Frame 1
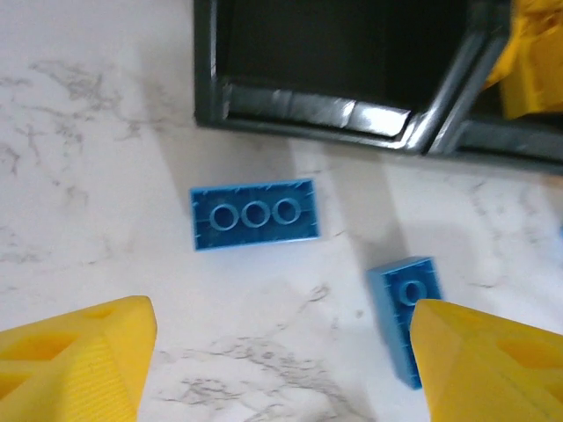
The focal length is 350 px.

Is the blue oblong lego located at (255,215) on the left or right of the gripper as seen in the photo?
Left

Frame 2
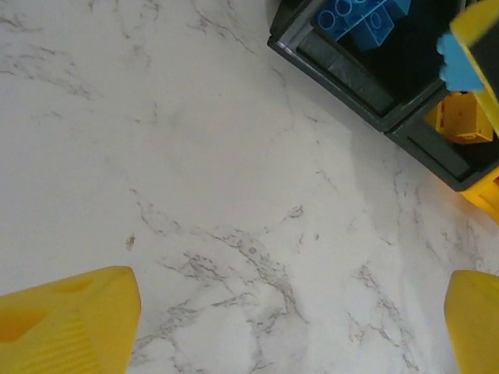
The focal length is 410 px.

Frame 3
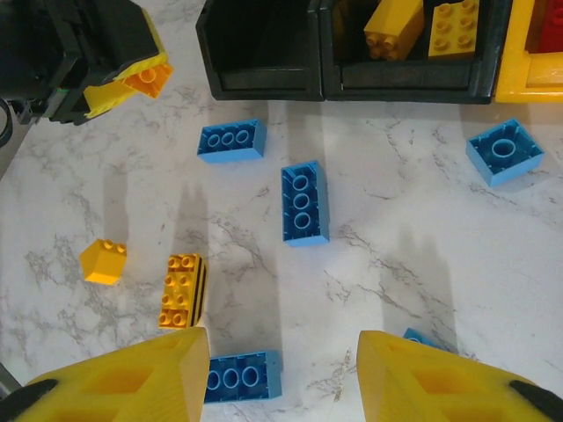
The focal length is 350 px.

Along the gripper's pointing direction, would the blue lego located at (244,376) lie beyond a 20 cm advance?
No

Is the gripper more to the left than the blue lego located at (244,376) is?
No

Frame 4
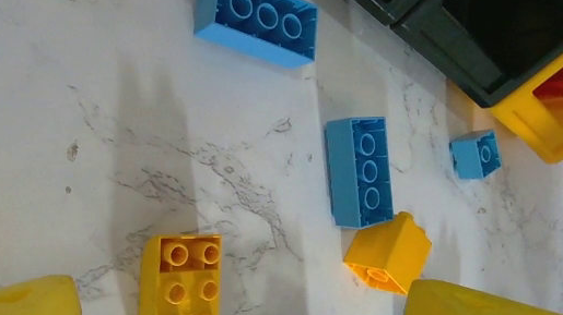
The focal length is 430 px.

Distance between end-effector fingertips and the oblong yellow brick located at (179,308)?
About 9.8 cm

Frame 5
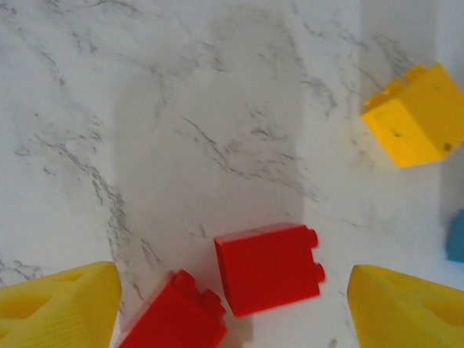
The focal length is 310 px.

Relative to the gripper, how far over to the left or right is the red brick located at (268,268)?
1.4 cm to the right

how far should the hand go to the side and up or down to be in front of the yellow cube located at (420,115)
8.9 cm to the right, then 3.0 cm up

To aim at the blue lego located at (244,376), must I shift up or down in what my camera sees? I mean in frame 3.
Down

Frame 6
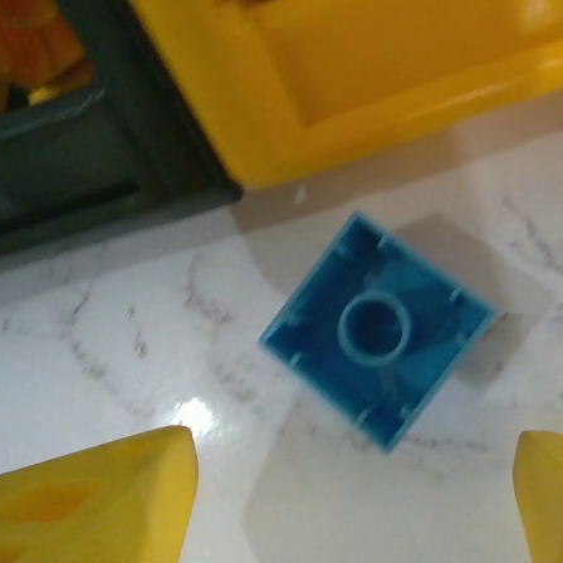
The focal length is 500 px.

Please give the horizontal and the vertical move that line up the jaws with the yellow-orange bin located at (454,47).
1.5 cm to the right, then 7.1 cm up

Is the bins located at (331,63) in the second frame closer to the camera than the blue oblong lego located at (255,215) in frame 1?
No

